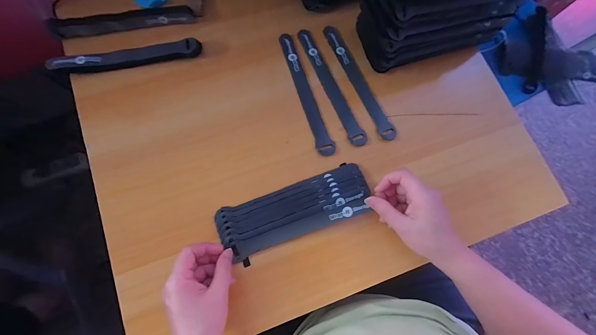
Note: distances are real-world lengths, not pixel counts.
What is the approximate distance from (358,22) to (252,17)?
17.3 cm

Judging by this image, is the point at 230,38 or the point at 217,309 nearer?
the point at 217,309

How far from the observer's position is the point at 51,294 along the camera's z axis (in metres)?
0.634

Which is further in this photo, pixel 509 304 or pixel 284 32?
pixel 284 32

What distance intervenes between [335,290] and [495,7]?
44.4 cm

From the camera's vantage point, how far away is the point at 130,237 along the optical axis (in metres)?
0.337

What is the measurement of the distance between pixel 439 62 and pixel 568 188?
1014 millimetres

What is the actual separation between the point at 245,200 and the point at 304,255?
106mm

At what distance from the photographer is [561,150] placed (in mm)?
1038

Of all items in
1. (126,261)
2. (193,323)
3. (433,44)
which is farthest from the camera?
(433,44)

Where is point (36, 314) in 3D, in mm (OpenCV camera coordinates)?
(-602, 340, 610)

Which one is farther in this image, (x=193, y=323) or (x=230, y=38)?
(x=230, y=38)

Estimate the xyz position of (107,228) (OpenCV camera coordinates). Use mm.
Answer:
(-242, 77, 336)

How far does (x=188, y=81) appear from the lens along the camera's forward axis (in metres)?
0.400

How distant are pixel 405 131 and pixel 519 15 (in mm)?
502

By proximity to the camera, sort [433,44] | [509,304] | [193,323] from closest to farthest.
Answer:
[193,323]
[509,304]
[433,44]

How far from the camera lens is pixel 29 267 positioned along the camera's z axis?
1.951 ft

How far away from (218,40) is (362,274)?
15.85 inches

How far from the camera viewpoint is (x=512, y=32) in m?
0.595

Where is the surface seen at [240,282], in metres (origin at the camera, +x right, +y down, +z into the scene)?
(-0.071, 0.142, 0.327)

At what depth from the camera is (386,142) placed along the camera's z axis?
1.238ft

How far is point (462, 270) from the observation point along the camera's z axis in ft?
0.966

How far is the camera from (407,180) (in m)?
0.308
